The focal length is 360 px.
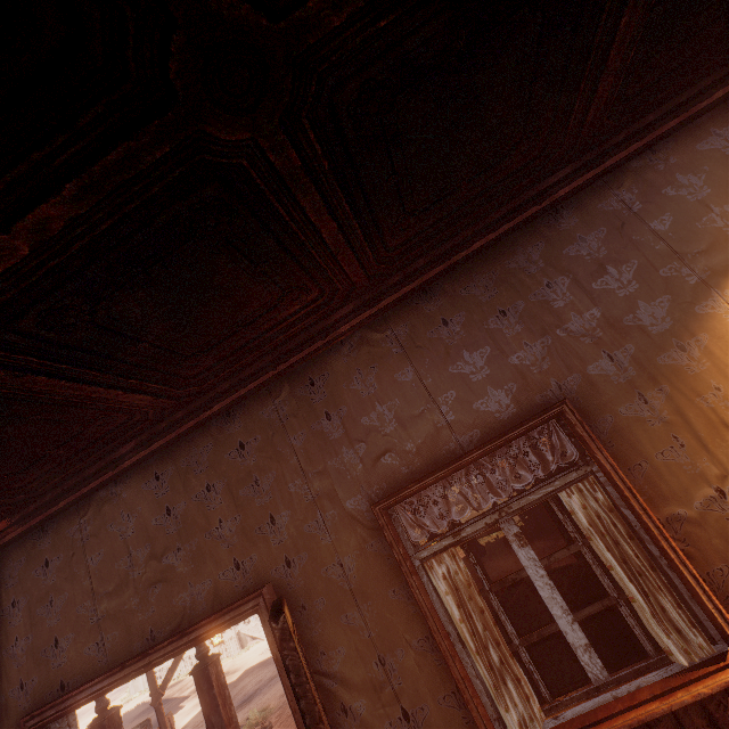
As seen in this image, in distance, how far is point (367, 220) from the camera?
7.52 feet

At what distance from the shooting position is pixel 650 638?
2.49 metres

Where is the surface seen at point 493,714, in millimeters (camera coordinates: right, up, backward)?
(788, -2134, -2221)

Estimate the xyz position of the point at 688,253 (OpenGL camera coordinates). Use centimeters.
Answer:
(228, 78, -256)

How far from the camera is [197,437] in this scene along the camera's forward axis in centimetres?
328

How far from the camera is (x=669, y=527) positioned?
7.36 ft

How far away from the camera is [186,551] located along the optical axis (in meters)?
3.06

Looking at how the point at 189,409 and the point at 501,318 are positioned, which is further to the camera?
the point at 189,409

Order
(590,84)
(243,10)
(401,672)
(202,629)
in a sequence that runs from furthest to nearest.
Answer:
(202,629)
(401,672)
(590,84)
(243,10)

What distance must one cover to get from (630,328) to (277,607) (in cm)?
298

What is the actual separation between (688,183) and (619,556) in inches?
105

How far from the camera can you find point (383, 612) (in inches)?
101

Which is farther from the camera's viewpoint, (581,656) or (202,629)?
(202,629)

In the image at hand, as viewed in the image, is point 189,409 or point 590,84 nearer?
point 590,84

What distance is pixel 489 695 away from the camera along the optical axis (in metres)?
2.28

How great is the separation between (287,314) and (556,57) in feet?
7.19

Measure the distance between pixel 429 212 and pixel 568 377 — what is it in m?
1.52

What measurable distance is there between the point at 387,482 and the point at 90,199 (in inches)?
93.8

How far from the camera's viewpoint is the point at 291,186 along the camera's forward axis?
1812 mm

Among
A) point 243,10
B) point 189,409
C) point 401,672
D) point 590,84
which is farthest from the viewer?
point 189,409

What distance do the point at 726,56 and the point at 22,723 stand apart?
24.4 ft

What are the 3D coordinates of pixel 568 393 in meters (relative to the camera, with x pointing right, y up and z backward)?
(1.44, -0.20, -2.56)

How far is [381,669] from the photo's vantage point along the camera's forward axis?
97.7 inches
